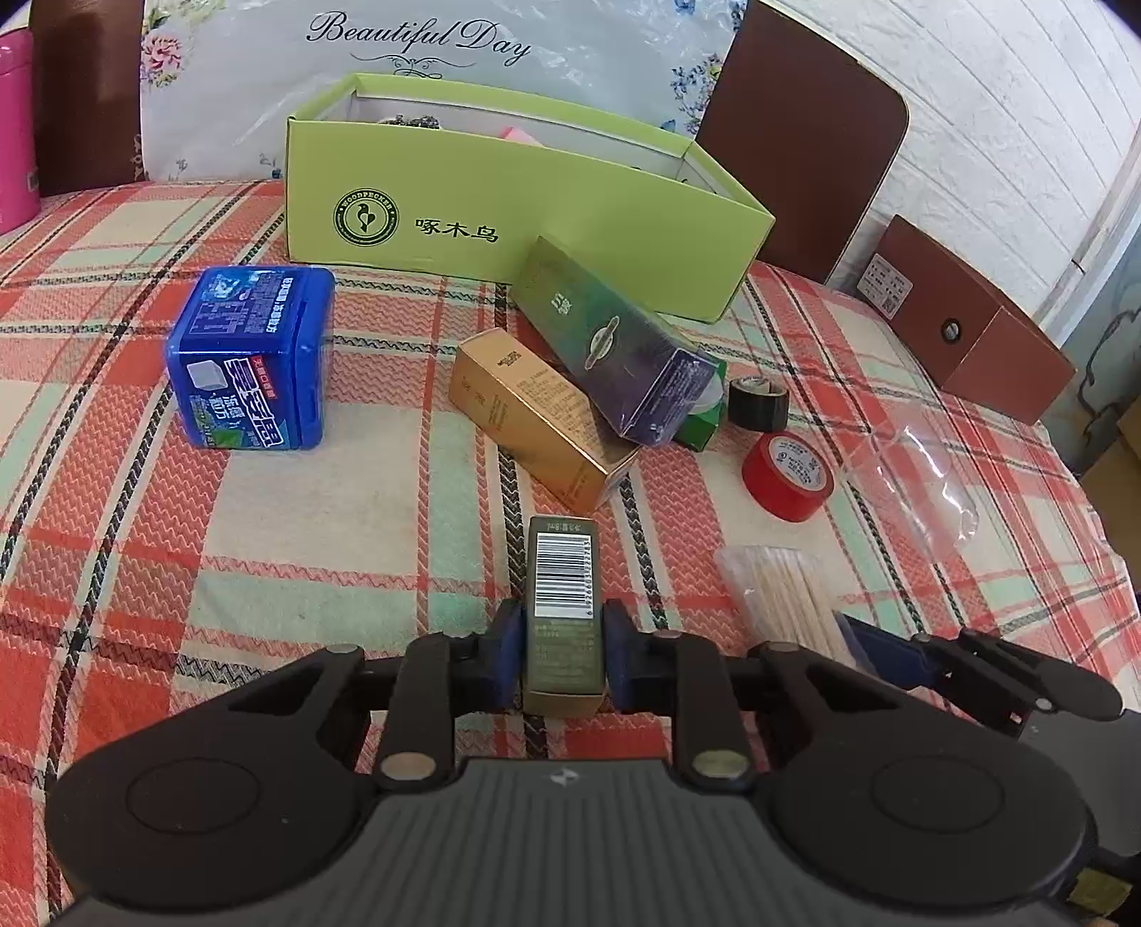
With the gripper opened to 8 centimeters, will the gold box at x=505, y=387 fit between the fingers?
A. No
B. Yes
B
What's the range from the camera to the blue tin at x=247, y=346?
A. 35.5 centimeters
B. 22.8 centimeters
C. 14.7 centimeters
C
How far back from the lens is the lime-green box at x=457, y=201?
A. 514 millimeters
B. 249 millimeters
B
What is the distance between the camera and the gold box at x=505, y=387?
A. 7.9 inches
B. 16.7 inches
A
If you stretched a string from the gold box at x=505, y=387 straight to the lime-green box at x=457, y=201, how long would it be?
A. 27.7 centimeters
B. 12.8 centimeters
B
